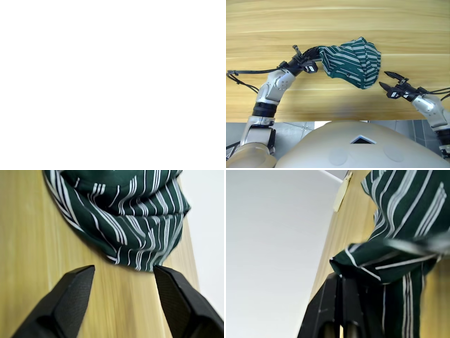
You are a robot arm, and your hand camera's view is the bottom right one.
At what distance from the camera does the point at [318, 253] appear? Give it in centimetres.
Approx. 69.3cm.
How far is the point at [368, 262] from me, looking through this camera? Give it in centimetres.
Approx. 7.7cm.
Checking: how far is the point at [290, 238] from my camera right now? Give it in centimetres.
Approx. 63.6cm.
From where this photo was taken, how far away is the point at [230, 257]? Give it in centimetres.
Approx. 51.1cm.
